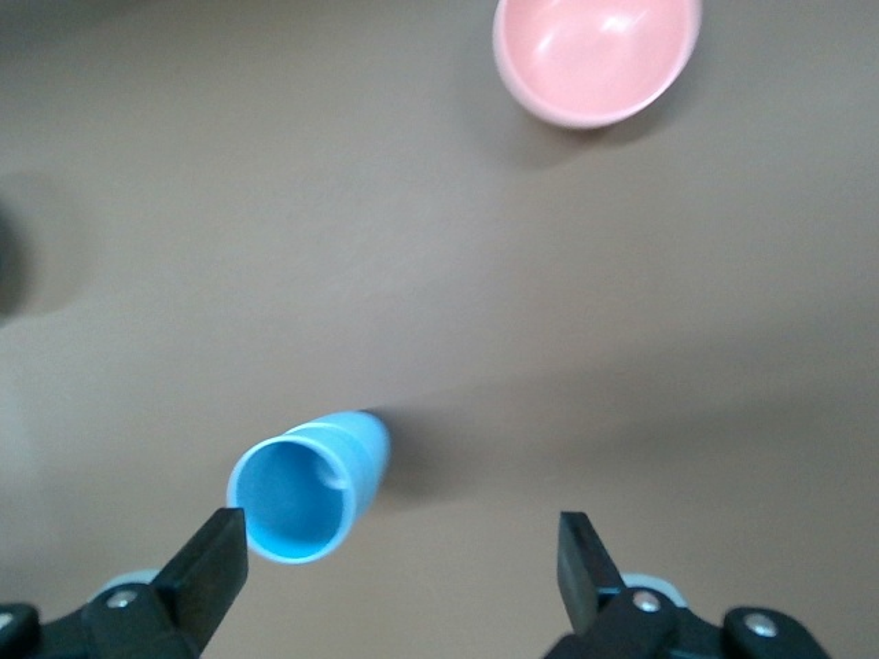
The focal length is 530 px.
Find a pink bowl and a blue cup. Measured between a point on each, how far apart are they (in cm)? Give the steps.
Pink bowl: at (584, 62), depth ≈ 41.1 cm
Blue cup: at (304, 483), depth ≈ 40.8 cm
Offset in the image plane ≈ 39.2 cm
Depth offset = 41.1 - 40.8 = 0.3 cm
Total distance = √(offset in the image plane² + depth offset²) = √(39.2² + 0.3²) = 39.2 cm
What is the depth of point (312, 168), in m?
0.460
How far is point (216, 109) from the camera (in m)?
0.467
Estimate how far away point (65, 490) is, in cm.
52.1
